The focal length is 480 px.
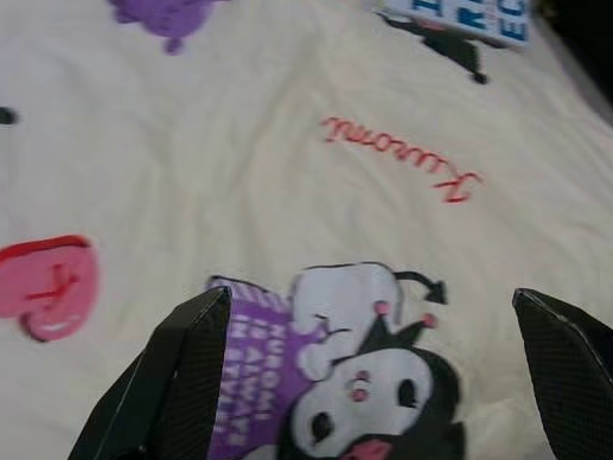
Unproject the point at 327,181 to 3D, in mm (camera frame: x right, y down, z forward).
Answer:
(19, -42, 423)

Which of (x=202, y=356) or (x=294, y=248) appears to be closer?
(x=202, y=356)

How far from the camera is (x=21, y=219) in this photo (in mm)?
355

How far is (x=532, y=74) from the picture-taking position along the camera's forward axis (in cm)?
54.5

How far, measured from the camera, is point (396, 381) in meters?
0.350

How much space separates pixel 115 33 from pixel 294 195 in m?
0.240

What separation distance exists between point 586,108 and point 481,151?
0.171 meters

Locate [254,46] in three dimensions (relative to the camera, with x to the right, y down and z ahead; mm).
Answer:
(-52, -185, 498)

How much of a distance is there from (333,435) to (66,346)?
190mm

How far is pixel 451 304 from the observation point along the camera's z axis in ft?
1.230

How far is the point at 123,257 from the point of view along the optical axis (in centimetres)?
35.7

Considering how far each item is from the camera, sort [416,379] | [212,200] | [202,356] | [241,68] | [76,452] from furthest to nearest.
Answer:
[241,68]
[212,200]
[416,379]
[202,356]
[76,452]

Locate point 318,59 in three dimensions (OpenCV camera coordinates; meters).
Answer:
(0.013, -0.175, 0.502)

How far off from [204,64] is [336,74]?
0.426 ft

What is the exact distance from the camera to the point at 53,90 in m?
0.424

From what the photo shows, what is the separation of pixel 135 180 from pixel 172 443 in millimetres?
345

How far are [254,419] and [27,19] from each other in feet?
1.322

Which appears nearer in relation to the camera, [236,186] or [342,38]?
[236,186]

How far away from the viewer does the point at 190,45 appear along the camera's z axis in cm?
48.8

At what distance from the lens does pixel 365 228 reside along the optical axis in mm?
400

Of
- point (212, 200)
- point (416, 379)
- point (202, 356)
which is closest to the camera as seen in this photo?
point (202, 356)

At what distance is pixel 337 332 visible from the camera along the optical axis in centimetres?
35.7

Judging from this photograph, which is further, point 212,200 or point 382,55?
point 382,55
